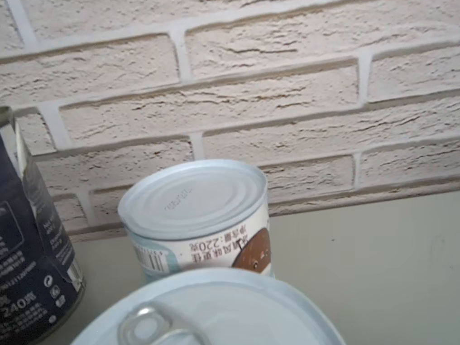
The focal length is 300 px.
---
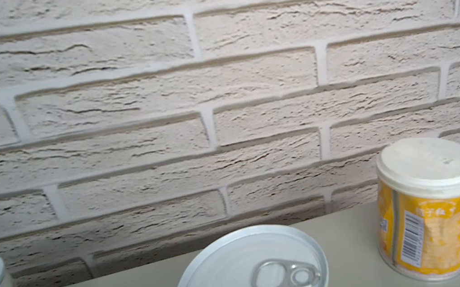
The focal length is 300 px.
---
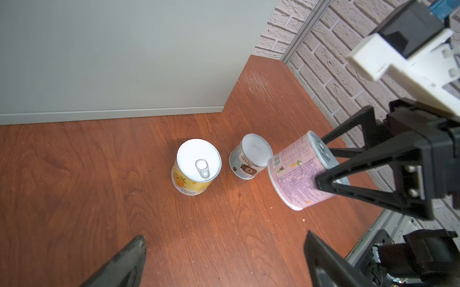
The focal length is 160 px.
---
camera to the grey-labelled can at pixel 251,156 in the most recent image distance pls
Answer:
about 31.7 centimetres
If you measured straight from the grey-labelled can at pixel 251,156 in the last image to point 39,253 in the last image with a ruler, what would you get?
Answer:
about 31.4 centimetres
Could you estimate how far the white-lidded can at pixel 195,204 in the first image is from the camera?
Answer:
about 14.7 centimetres
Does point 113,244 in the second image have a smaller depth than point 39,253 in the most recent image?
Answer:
no
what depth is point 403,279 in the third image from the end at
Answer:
about 16.5 centimetres
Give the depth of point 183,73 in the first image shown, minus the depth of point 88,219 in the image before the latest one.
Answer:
-8.4 centimetres
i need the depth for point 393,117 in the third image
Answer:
about 15.5 centimetres
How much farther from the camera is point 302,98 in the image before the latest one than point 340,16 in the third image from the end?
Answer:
6.5 centimetres
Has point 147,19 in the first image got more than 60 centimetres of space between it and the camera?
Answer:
no
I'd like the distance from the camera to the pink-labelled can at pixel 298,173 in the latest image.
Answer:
about 18.1 centimetres
